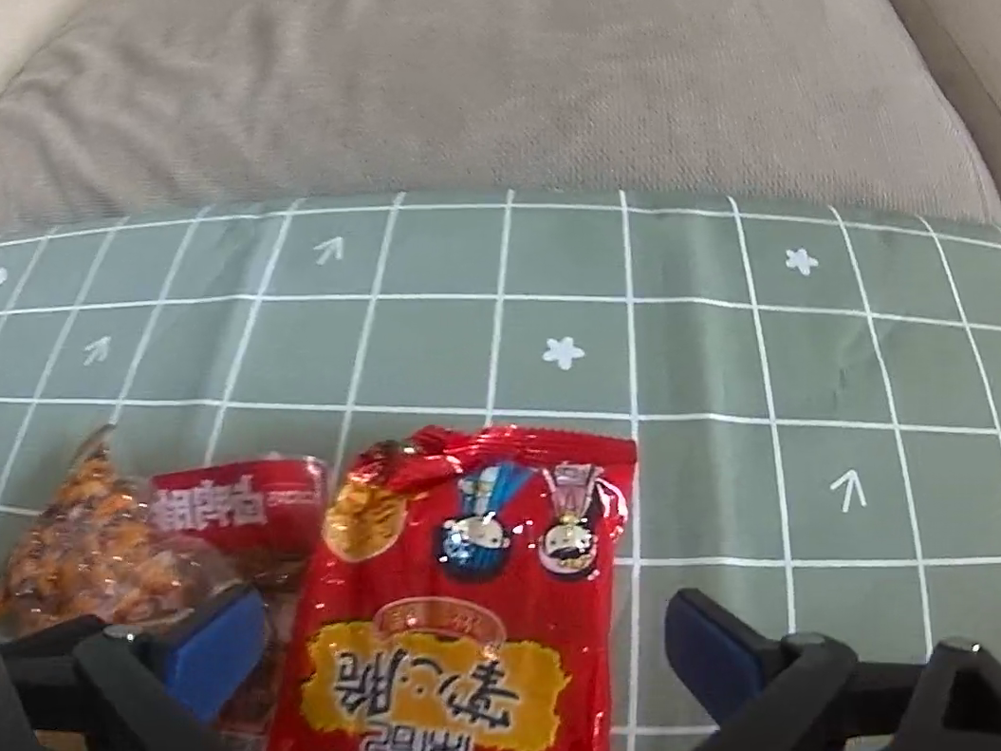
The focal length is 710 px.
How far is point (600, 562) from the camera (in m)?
0.18
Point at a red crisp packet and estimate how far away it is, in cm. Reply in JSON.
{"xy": [458, 587], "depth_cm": 17.4}
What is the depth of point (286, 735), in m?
0.16
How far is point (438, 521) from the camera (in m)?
0.18
